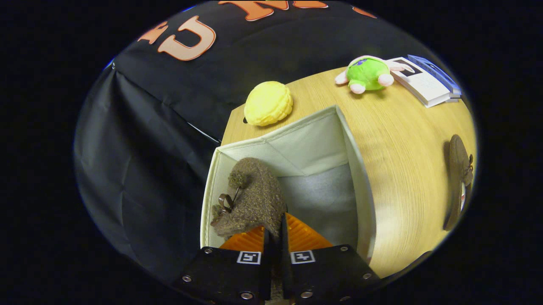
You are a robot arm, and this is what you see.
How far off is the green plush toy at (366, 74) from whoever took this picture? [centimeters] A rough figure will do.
Approximately 21 centimeters

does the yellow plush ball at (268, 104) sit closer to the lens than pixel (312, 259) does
No

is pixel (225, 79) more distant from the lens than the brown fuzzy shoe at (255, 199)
Yes

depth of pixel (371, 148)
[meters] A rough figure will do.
Approximately 0.24 meters

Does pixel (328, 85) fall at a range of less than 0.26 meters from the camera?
No

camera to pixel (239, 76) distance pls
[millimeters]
Approximately 536 millimeters

